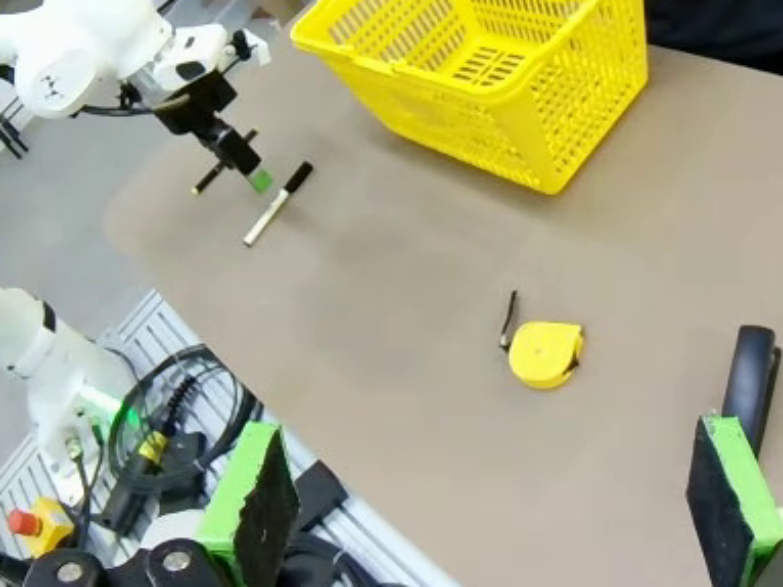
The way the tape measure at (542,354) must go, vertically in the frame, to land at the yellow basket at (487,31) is up.
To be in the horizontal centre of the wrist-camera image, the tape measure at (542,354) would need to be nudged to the left.
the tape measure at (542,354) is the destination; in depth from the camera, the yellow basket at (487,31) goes closer
